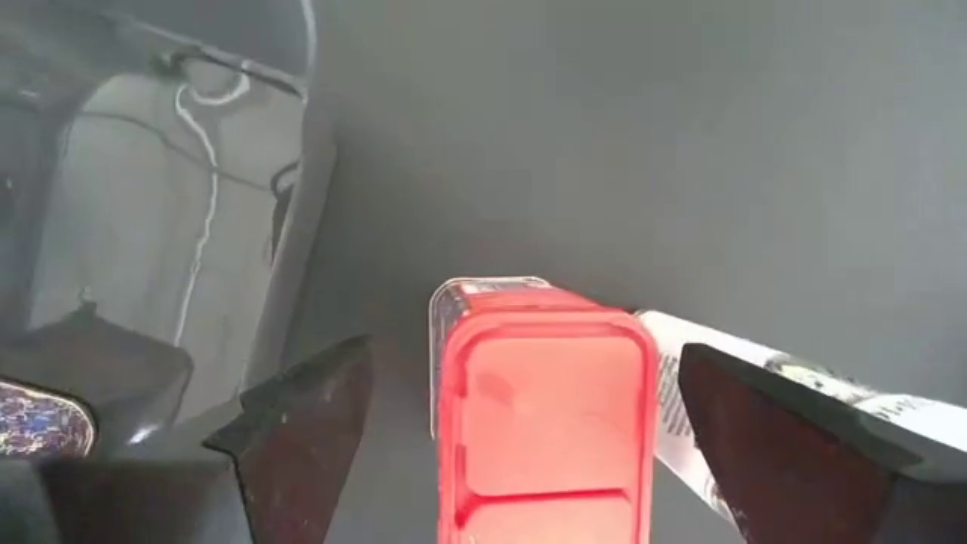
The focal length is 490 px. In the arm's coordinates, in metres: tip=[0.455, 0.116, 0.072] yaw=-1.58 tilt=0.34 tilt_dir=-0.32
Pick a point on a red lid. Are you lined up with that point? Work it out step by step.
Red lid: pixel (549, 370)
Going straight down, the gripper lands at: (531, 356)
Offset right in the picture ~ 0.002 m
Offset up in the picture ~ -0.001 m
Picture right, in the arm's axes = (cos(yaw), sin(yaw)) = (cos(-1.58), sin(-1.58)) = (-0.009, -1.000)
Picture up, in the arm's axes = (-sin(yaw), cos(yaw)) = (1.000, -0.009)
Move = offset right * picture right + offset up * picture up = 0.002 * (-0.009, -1.000) + (-0.001) * (1.000, -0.009) = (-0.001, -0.002) m
Target = tip + move = (0.455, 0.116) + (-0.001, -0.002) = (0.454, 0.114) m
Distance to move = sqrt((-0.001)**2 + (-0.002)**2) = 0.002 m
Lined up (within 0.02 m)? 0.002 < 0.02, so yes
